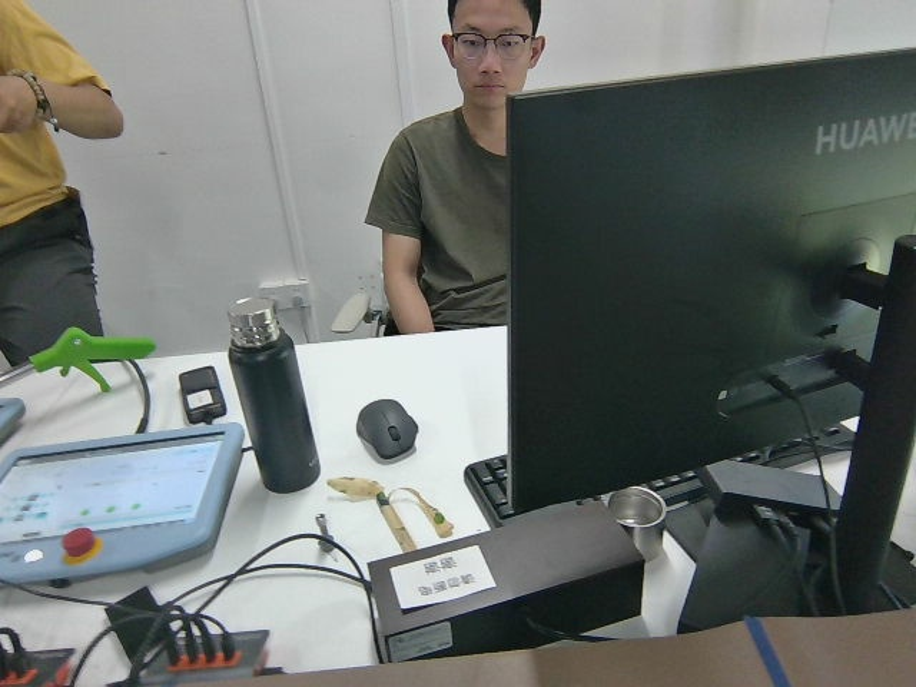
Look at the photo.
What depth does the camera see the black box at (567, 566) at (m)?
around 0.559 meters

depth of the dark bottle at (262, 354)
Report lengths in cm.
around 69.4 centimeters

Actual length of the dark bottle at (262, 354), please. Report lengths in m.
around 0.231 meters

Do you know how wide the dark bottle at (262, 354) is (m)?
around 0.065 meters

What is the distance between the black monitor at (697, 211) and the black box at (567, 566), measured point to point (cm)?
around 31.0 centimeters

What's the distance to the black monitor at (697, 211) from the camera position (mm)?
around 432 millimeters

